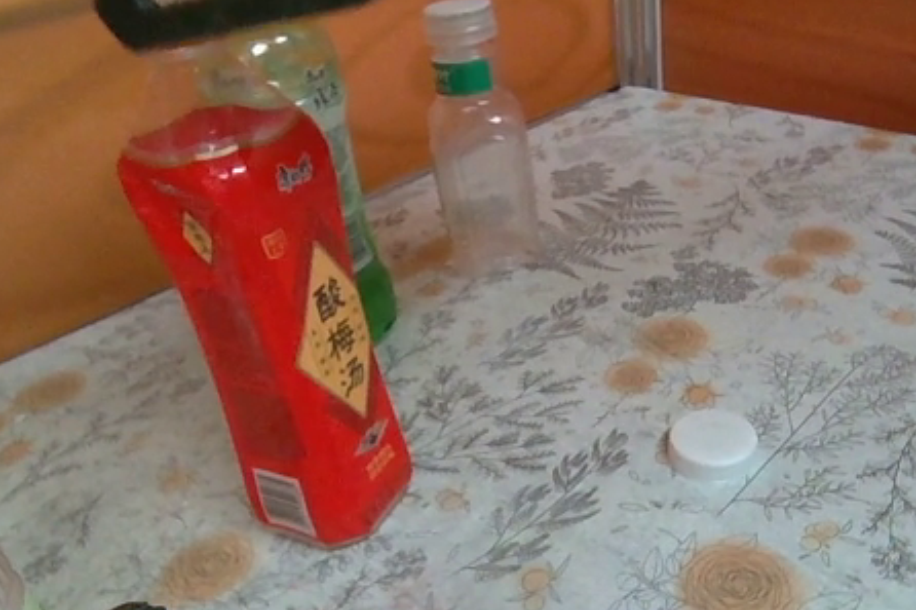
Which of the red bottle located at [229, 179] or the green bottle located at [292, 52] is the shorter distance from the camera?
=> The red bottle.
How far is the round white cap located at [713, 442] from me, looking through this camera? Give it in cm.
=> Around 35.9 centimeters.
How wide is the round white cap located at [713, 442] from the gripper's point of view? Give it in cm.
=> Around 3.9 centimeters.
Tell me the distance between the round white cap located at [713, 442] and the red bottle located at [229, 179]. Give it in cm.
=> Around 22.6 centimeters.
